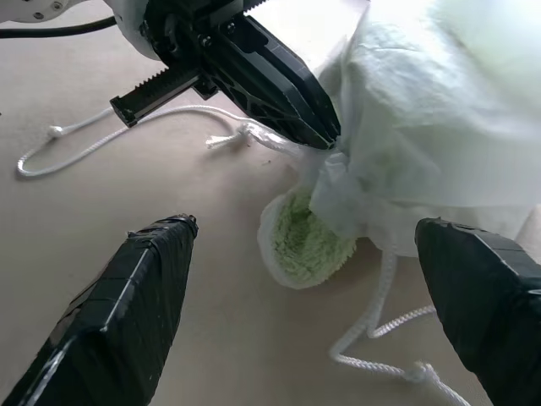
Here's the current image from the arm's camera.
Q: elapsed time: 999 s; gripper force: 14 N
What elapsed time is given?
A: 999 s
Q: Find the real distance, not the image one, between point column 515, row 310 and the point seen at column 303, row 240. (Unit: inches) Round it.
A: 3
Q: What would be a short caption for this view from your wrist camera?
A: Robot gripper at a white drawstring bag
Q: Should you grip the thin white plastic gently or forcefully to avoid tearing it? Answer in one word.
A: Gently
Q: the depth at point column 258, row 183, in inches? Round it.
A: 8
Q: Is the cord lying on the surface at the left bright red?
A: No, it's white.
